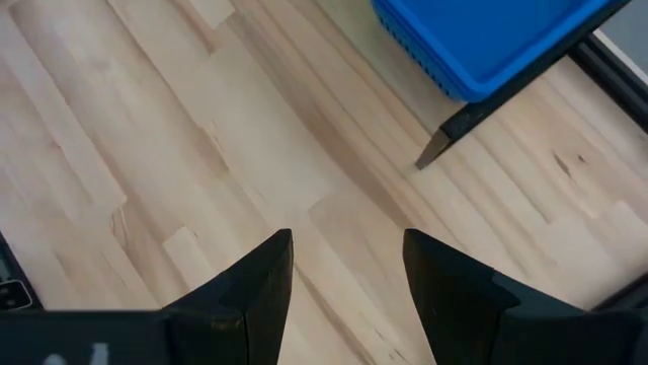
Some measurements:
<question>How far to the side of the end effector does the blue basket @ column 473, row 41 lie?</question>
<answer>9.2 cm to the right.</answer>
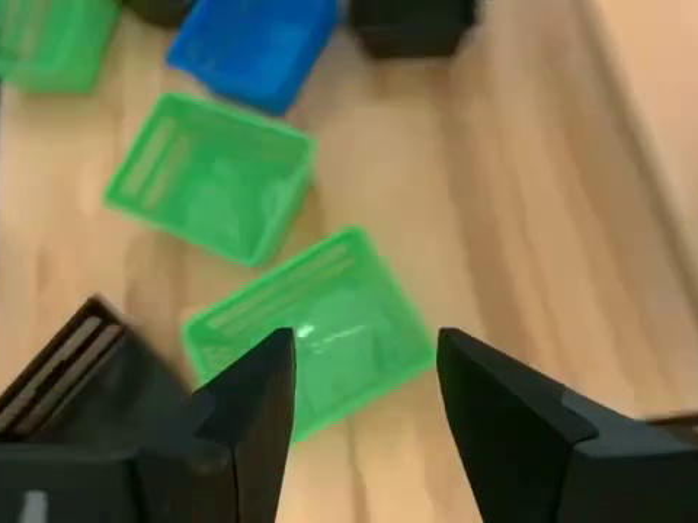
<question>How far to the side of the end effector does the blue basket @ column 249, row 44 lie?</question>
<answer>9.1 cm to the left.</answer>
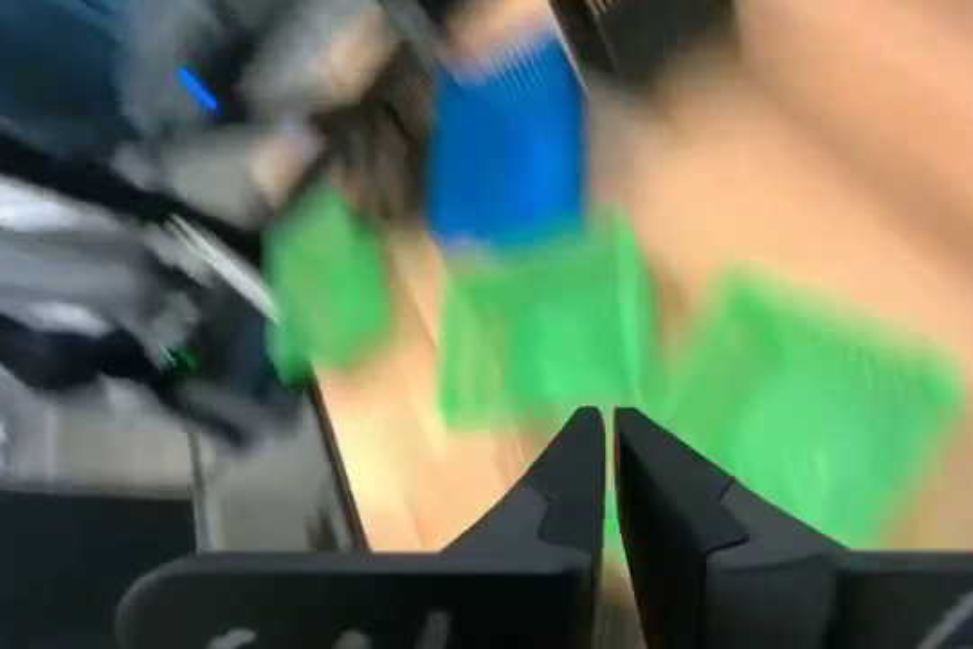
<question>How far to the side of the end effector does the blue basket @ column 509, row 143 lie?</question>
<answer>5.3 cm to the left.</answer>
